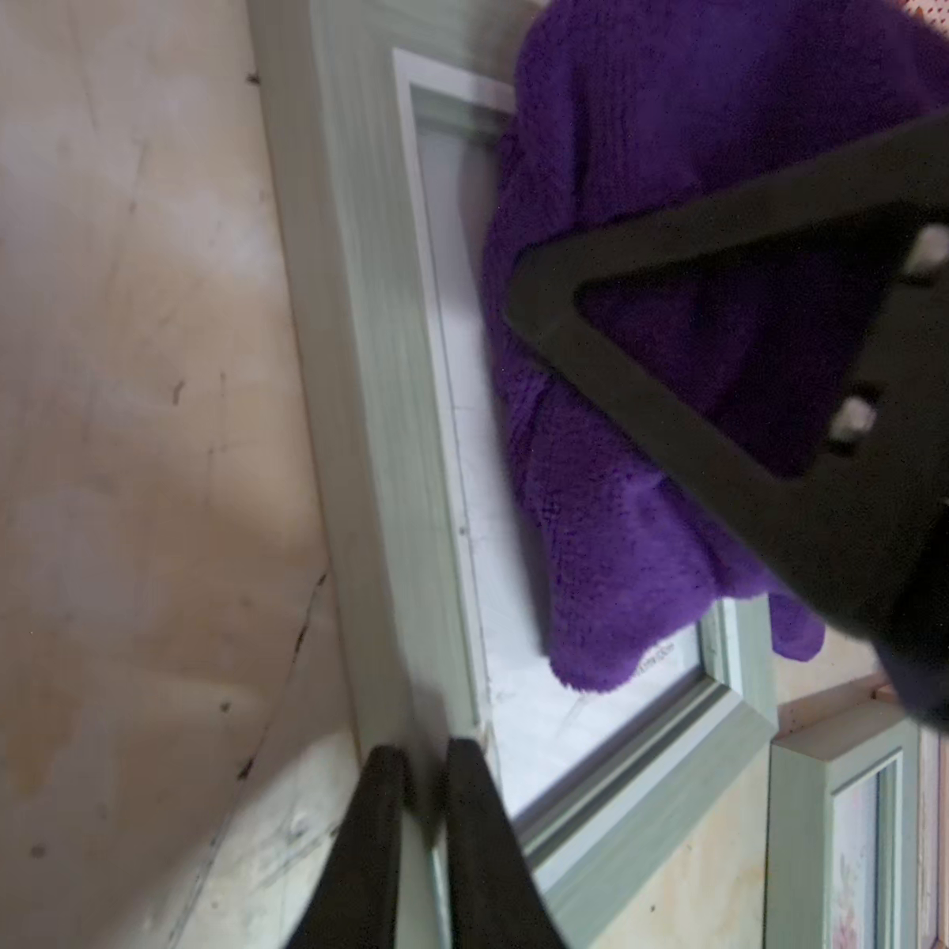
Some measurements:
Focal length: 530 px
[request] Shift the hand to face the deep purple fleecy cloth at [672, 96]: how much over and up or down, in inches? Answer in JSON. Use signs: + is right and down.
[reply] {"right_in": 2, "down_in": -4}
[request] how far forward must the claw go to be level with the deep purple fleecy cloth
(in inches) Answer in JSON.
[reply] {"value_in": 2}
